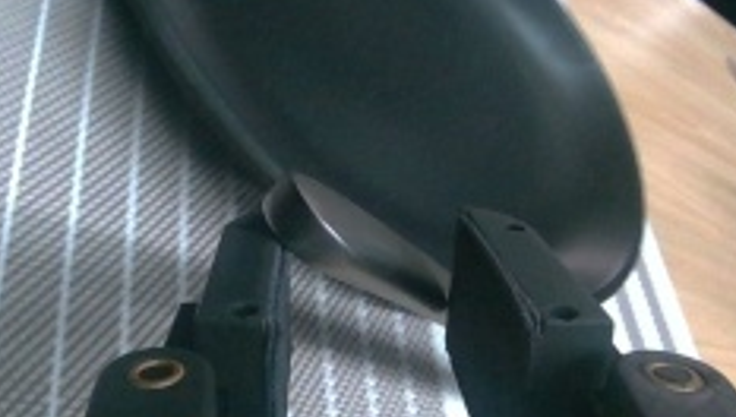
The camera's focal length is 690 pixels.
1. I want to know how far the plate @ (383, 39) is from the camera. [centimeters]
roughly 24.2cm
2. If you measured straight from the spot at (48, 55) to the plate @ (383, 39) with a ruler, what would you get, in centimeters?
roughly 11.7cm
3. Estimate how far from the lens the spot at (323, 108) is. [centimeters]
roughly 20.2cm
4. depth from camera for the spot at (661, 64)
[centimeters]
roughly 45.8cm
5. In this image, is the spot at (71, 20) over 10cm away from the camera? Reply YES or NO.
YES
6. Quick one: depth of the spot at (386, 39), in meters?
roughly 0.243m
